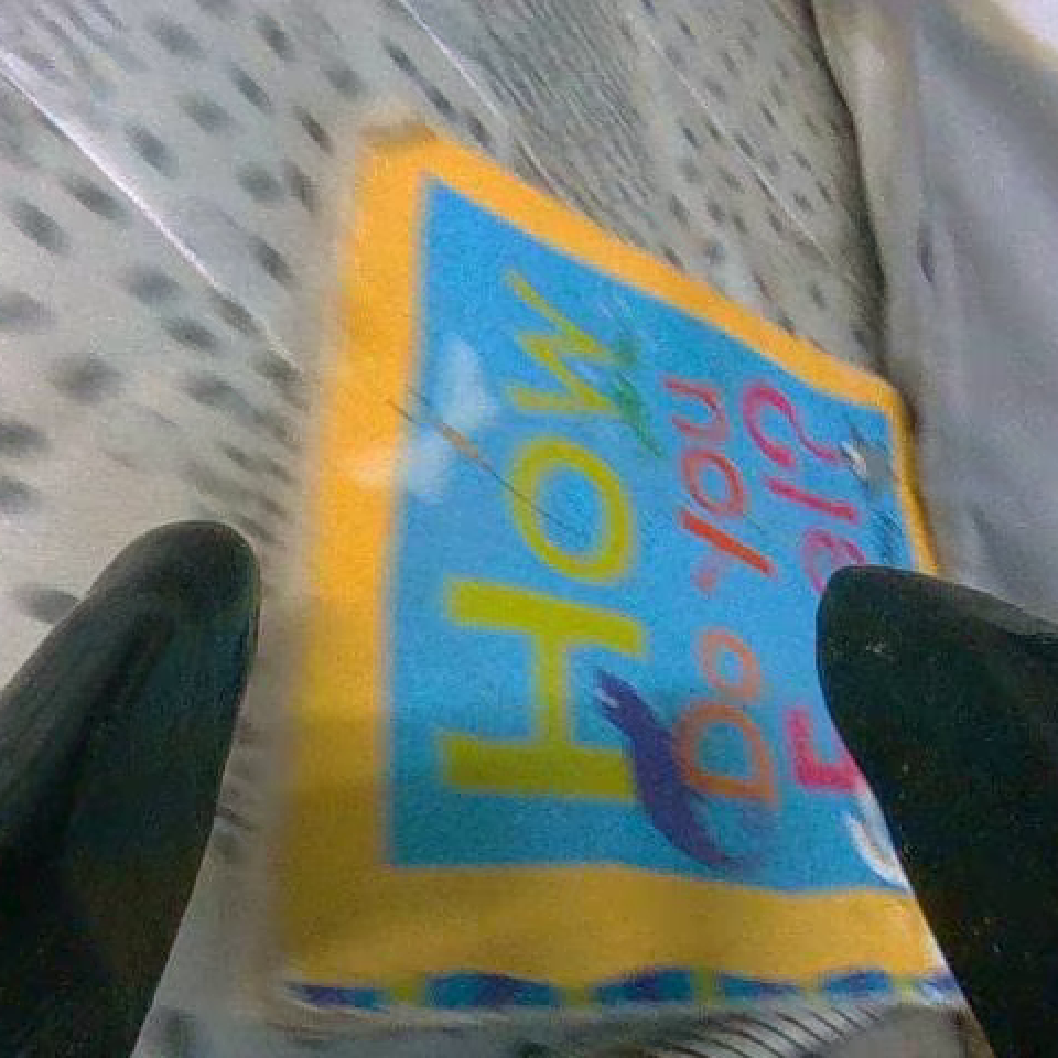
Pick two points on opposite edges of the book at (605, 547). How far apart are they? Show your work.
Actual span: about 15.0 cm
Opposite edges: (597, 229), (617, 1003)
Span in the image = sqrt((617 - 597)^2 + (1003 - 229)^2) = 774 px
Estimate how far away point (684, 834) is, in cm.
14.9
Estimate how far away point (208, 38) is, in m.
0.160
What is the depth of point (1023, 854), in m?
0.069
